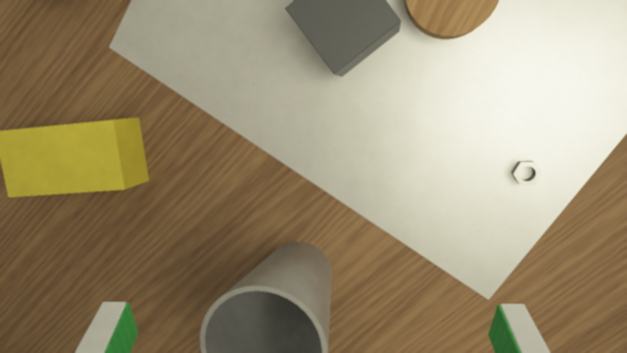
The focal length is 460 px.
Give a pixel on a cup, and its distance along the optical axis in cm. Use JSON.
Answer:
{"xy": [272, 312], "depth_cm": 34.5}

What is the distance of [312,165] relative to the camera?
0.35 metres

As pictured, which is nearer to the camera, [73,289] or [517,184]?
[517,184]

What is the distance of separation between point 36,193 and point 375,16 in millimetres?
284

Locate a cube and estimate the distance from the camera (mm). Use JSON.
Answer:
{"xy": [345, 28], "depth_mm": 278}

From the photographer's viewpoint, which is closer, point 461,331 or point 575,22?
point 575,22

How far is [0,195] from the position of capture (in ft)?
1.31

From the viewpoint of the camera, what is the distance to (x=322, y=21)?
28.0 cm

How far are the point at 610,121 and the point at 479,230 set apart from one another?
114 millimetres

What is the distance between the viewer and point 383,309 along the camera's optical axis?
0.36 m

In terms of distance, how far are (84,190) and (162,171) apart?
0.06 metres

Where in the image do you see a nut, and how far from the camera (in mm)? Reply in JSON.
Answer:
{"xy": [530, 179], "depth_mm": 319}

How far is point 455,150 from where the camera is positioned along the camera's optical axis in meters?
0.33

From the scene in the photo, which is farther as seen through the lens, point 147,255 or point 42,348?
point 42,348

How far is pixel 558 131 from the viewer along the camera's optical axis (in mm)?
317

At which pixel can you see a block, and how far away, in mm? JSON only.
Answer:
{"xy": [73, 158], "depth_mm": 342}

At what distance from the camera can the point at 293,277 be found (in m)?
0.28

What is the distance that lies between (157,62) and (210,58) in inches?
1.70

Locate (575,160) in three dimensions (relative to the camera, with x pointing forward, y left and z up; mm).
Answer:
(318, -182, 11)

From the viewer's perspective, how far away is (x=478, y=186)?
332mm

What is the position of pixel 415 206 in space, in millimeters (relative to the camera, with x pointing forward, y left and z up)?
(342, -76, -22)
